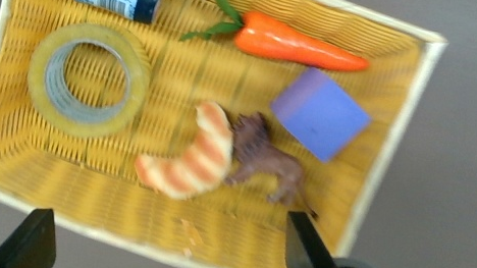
Let's figure out how wide the purple block at 318,113 is. No need to be exact. -> Roughly 0.08 m
How wide does the tape at 60,108 measure? No need to be exact. -> Roughly 0.11 m
What's the distance between the purple block at 318,113 and the yellow basket at 223,233? No need to be exact. -> Roughly 0.17 m
Tell me which of the purple block at 318,113 and the yellow basket at 223,233 sits nearer to the lens. -> The purple block
